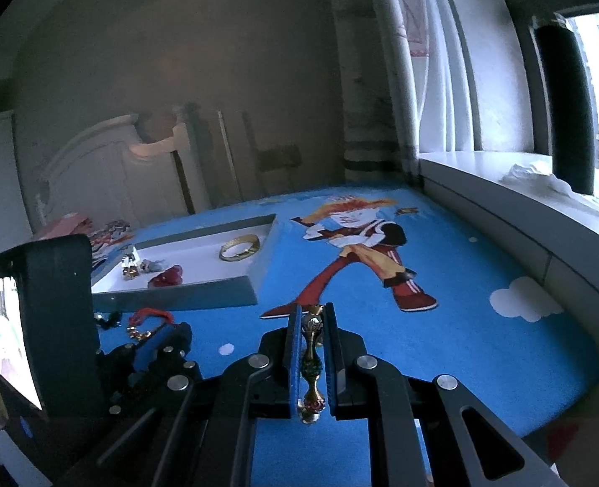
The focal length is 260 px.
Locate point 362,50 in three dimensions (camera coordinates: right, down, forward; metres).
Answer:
(0.178, -0.571, 0.591)

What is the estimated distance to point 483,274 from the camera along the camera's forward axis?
0.203 m

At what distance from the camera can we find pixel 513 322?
5.52 inches

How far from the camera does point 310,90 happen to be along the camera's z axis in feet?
3.014

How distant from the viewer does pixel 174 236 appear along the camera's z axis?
412mm

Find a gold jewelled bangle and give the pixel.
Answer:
(311,362)

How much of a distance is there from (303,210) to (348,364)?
1.396 feet

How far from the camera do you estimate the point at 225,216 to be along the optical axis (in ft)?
1.848

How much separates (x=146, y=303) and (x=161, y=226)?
1.398 ft

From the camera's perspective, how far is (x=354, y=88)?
2.161 feet

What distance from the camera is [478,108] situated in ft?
1.488

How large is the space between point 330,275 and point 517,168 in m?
0.289

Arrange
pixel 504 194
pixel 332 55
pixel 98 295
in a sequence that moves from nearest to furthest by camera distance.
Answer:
pixel 504 194 < pixel 98 295 < pixel 332 55

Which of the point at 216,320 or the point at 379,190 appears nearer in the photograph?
the point at 216,320

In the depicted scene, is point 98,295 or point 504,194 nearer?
point 504,194

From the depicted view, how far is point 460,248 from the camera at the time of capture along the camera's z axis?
0.253 m

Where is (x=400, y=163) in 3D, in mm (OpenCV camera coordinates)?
(286, -231, 675)

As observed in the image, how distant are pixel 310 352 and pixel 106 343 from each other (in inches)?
10.10

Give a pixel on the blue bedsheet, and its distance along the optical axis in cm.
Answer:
(453,339), 15.0 cm

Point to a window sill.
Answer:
(515, 193)
